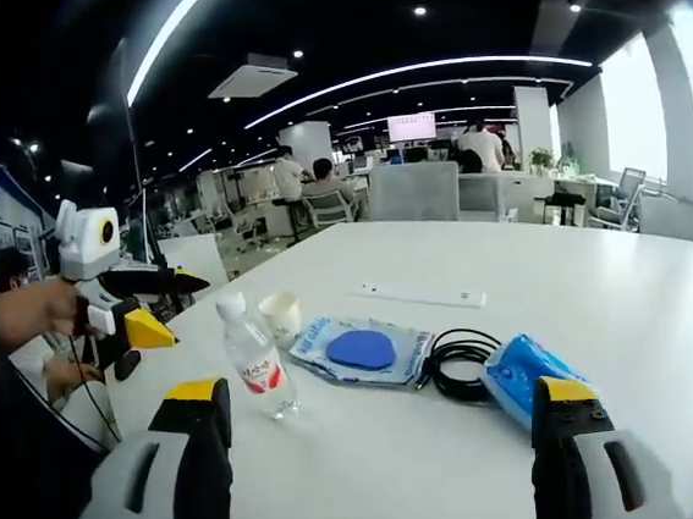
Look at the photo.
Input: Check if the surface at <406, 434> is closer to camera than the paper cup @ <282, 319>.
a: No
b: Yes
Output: b: Yes
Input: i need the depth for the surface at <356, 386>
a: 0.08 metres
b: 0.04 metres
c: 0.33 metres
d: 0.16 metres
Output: c: 0.33 metres
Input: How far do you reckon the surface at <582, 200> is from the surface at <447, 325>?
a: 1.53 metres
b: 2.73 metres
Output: b: 2.73 metres
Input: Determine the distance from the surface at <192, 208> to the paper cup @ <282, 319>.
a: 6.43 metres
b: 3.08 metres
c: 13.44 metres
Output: a: 6.43 metres
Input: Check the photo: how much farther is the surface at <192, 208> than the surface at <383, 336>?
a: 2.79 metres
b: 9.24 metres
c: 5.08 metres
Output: c: 5.08 metres
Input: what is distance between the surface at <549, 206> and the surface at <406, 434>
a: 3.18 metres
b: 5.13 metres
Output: a: 3.18 metres
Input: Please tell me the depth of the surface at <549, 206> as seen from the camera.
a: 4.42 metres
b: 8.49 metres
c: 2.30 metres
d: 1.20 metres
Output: c: 2.30 metres
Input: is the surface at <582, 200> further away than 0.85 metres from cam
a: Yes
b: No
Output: a: Yes
